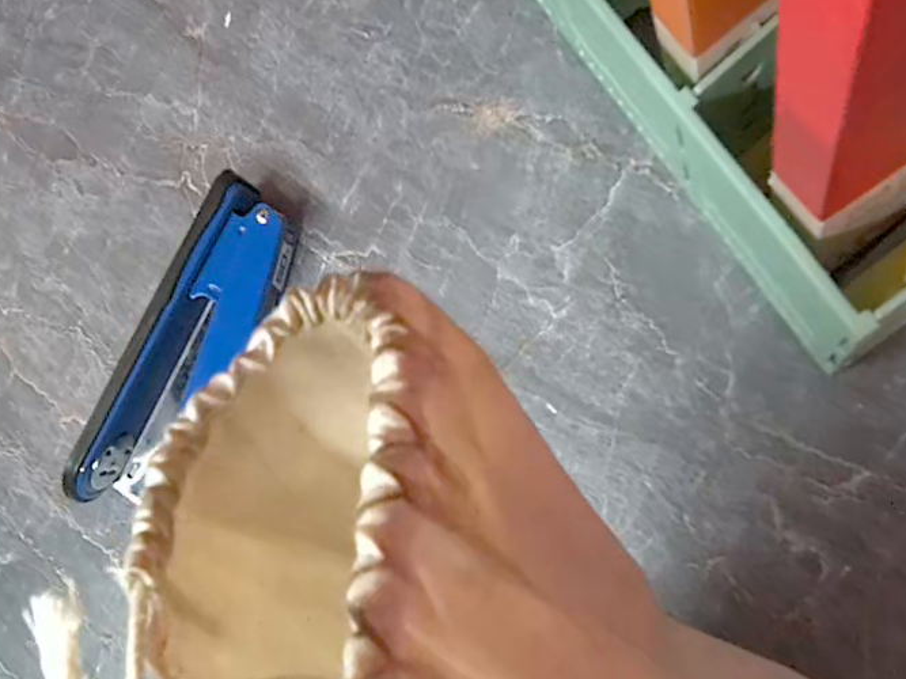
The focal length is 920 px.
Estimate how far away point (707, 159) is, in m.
0.279
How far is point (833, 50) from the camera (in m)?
0.160
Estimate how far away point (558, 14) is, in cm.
35.3
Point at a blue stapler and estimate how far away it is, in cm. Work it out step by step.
Location: (218, 296)
Edges: (114, 488), (268, 199)
Apparent size = sqrt((268 - 114)^2 + (488 - 199)^2) = 327 px
Actual size ≈ 14.2 cm
Distance from the camera = focal length * actual size / apparent size = 920 * 14.2 / 327 = 40.0 cm
